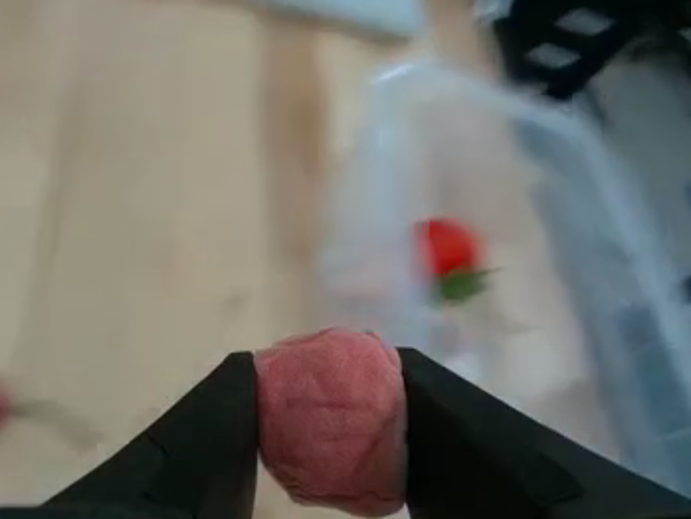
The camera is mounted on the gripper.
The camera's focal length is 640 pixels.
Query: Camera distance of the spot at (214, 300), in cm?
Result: approx. 25.3 centimeters
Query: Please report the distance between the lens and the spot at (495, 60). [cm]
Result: approx. 46.4 centimeters
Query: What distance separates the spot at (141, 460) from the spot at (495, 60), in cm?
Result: approx. 44.7 centimeters
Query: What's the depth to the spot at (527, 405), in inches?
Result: approx. 12.1 inches
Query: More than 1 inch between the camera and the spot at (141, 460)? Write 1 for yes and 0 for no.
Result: 1
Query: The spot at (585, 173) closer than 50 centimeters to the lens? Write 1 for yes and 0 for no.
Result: 1
